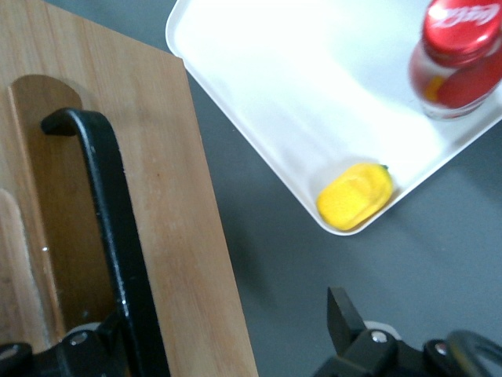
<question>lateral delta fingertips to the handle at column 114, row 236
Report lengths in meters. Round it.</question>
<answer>left: 0.04m</answer>
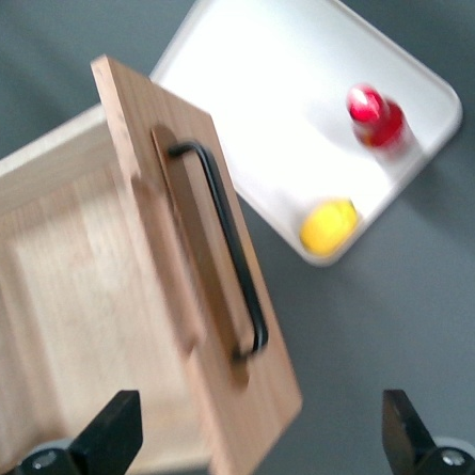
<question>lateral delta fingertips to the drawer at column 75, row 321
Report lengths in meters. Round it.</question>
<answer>left: 0.21m</answer>
